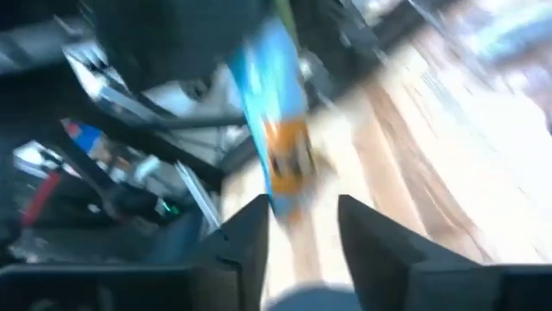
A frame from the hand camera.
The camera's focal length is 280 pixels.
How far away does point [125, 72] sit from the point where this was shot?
The depth is 11.4 cm.
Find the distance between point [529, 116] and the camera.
Estimated at 25.0 cm.
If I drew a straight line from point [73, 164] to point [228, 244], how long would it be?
I get 74.5 cm.
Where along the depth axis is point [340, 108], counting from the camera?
The depth is 45.7 cm.
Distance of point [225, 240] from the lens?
Depth: 6.9 cm.
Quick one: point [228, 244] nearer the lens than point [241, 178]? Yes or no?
Yes
